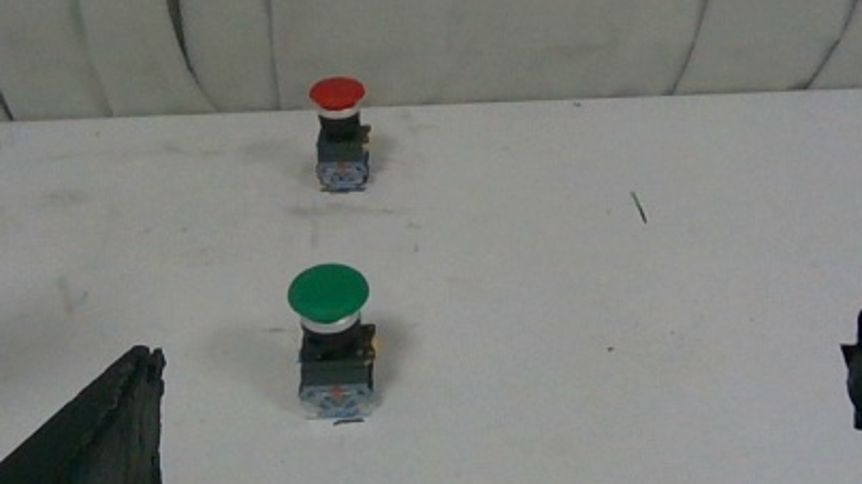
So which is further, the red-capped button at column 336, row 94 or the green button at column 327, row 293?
the red-capped button
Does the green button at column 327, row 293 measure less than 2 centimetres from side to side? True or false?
false
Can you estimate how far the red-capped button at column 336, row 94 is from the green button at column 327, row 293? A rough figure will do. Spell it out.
twenty-one centimetres
